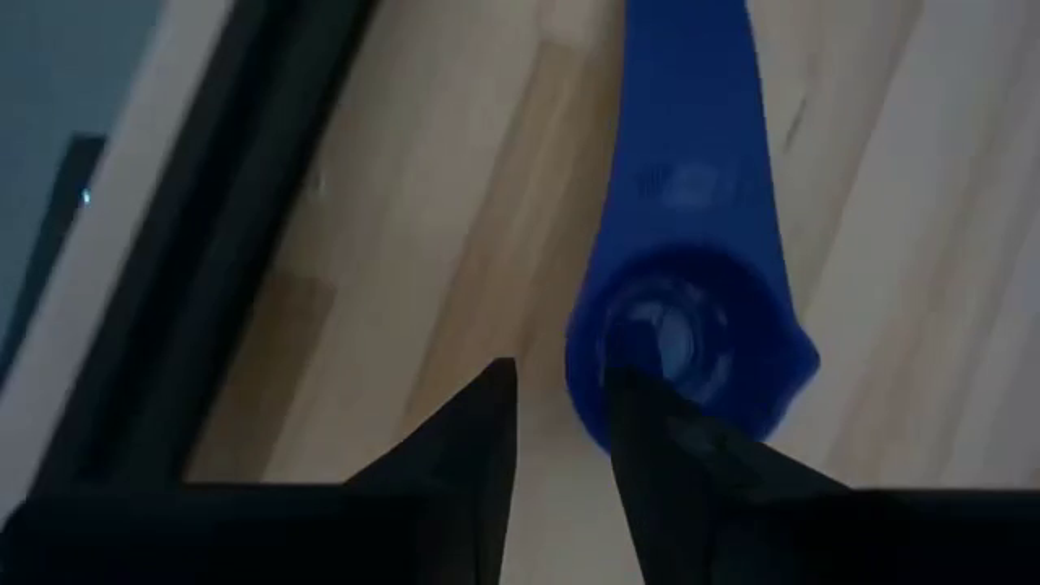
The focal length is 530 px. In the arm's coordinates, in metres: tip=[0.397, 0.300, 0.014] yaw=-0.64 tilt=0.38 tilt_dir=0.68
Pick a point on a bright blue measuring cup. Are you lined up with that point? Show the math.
Bright blue measuring cup: at (689, 332)
Going straight down, the gripper lands at: (567, 385)
Gap right in the image ≈ 0.030 m
Gap up in the image ≈ 0.011 m
Image right, in the arm's axes = (cos(yaw), sin(yaw)) = (cos(-0.64), sin(-0.64)) = (0.802, -0.597)
Image up, in the arm's axes = (-sin(yaw), cos(yaw)) = (0.597, 0.802)
Move = gap right · image right + gap up · image up = 0.030 · (0.802, -0.597) + 0.011 · (0.597, 0.802) = (0.031, -0.009) m
New position = tip + move = (0.397, 0.300) + (0.031, -0.009) = (0.428, 0.291) m
Distance to move = √(0.031² + (-0.009)²) = 0.032 m
Lined up (within 0.02 m)? 0.032 ≥ 0.02, so no
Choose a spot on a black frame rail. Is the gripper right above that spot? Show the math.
Black frame rail: at (244, 244)
Going straight down, the gripper lands at: (567, 385)
Gap right in the image ≈ -0.069 m
Gap up in the image ≈ 0.031 m
Image right, in the arm's axes = (cos(yaw), sin(yaw)) = (cos(-0.64), sin(-0.64)) = (0.802, -0.597)
Image up, in the arm's axes = (-sin(yaw), cos(yaw)) = (0.597, 0.802)
Move = gap right · image right + gap up · image up = -0.069 · (0.802, -0.597) + 0.031 · (0.597, 0.802) = (-0.037, 0.066) m
New position = tip + move = (0.397, 0.300) + (-0.037, 0.066) = (0.360, 0.366) m
Distance to move = √((-0.037)² + 0.066²) = 0.076 m
Lined up (within 0.02 m)? 0.076 ≥ 0.02, so no
